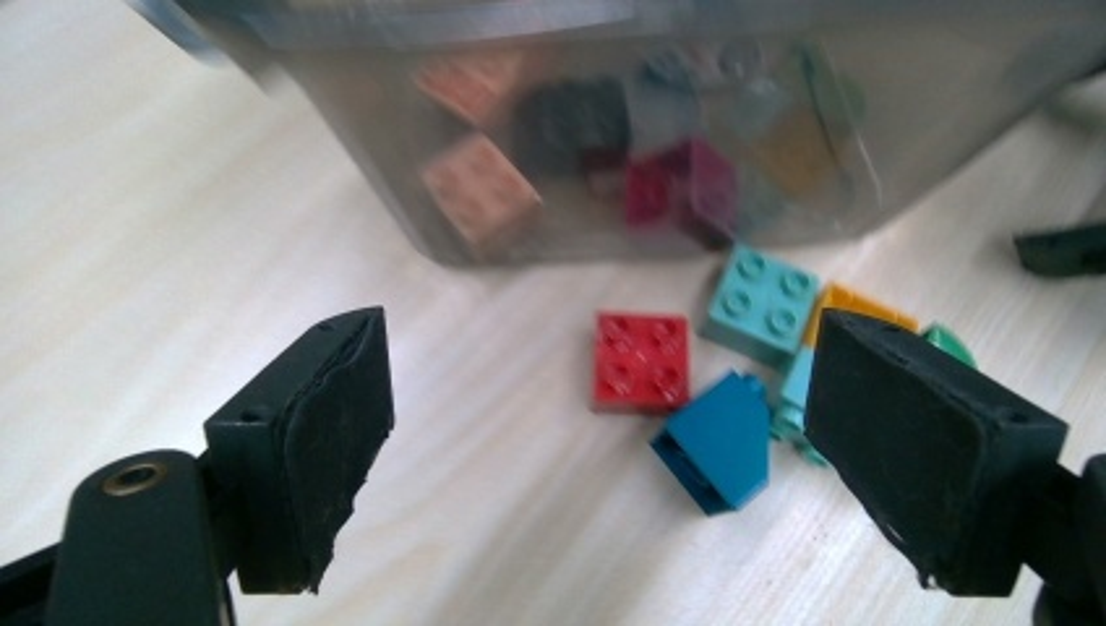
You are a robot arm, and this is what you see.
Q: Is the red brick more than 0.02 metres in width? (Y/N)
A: Y.
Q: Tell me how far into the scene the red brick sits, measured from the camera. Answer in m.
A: 0.191
